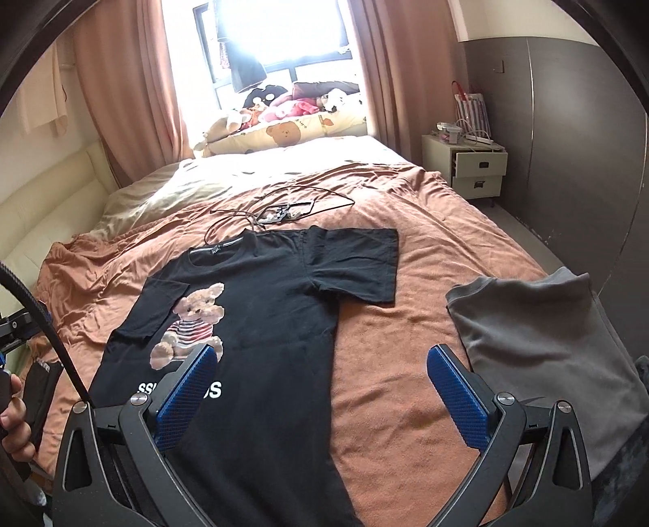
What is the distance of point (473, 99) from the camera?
1.193 metres

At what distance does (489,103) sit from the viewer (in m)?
1.182

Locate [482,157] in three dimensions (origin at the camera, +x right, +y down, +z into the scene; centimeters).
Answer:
(95.9, -68.6, 121.2)

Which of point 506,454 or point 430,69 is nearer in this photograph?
point 506,454

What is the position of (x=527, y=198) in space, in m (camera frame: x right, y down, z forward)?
(1.312, -0.474, 1.210)

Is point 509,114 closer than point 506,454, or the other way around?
point 506,454

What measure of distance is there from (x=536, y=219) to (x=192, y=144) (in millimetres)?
2277

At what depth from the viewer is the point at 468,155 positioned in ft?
3.963

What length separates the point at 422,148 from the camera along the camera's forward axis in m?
1.465

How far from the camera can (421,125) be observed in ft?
4.518

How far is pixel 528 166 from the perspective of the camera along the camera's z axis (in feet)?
3.618

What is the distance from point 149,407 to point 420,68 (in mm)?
1841

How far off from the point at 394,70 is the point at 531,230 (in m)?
1.328

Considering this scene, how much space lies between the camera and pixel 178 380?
83mm

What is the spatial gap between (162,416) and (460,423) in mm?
108

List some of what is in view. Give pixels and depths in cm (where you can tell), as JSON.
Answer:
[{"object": "folded grey garment", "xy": [540, 349]}, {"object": "bedside cabinet", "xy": [475, 170], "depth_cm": 125.8}]

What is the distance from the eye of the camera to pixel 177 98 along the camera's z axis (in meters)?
1.161
